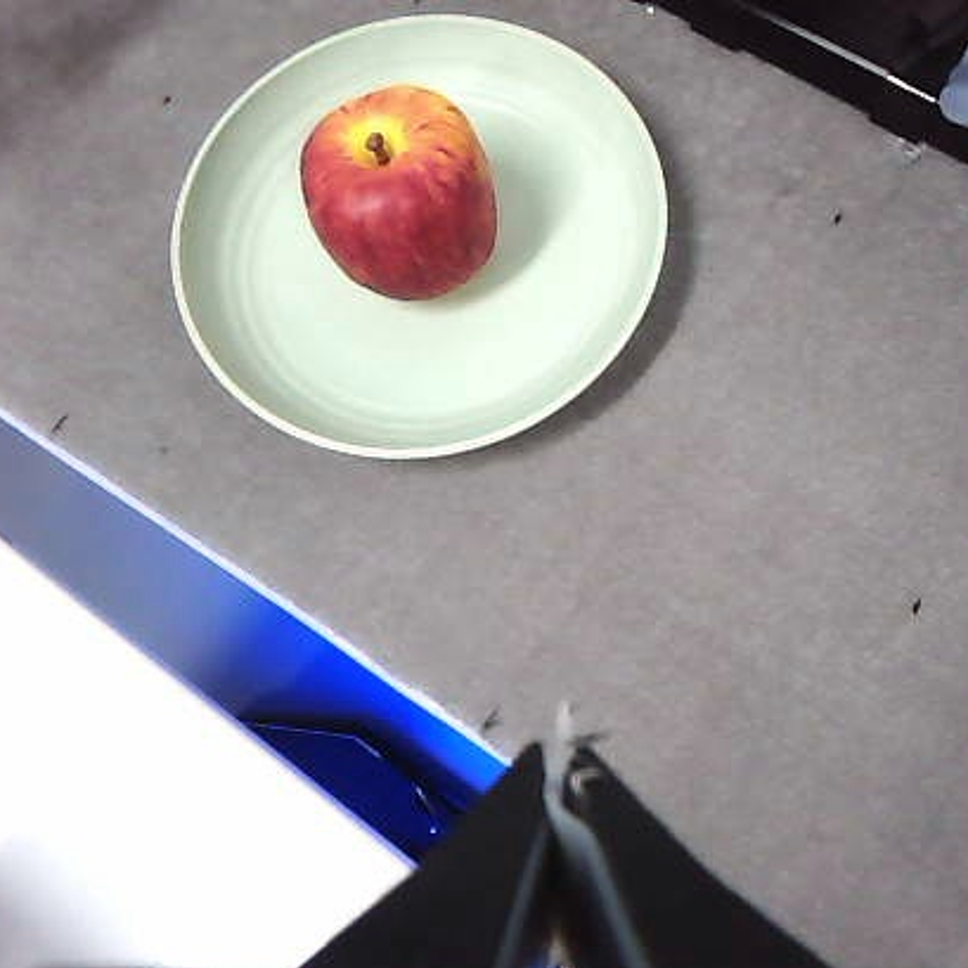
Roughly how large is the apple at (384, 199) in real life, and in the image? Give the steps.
Physical span ≈ 6.9 cm
Opposite edges: (312, 224), (489, 165)
Apparent span = √((489 − 312)² + (224 − 165)²) = 187 px
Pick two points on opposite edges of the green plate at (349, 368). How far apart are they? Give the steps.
Physical span ≈ 19.8 cm
Opposite edges: (197, 348), (641, 125)
Apparent span = √((641 − 197)² + (348 − 125)²) = 497 px
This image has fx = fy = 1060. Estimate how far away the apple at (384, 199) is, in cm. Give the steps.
Depth = focal length × physical span / apparent span = 1060 × 6.9 / 187 = 39.1 cm
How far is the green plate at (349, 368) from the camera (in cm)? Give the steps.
Depth = focal length × physical span / apparent span = 1060 × 19.8 / 497 = 42.2 cm
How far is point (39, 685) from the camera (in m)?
0.405
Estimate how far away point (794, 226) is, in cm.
44.1
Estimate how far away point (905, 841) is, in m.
0.372
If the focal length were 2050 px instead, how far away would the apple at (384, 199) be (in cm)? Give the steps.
Depth = focal length × physical span / apparent span = 2050 × 6.9 / 187 = 75.6 cm
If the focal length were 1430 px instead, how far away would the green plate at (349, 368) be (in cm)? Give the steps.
Depth = focal length × physical span / apparent span = 1430 × 19.8 / 497 = 57.0 cm
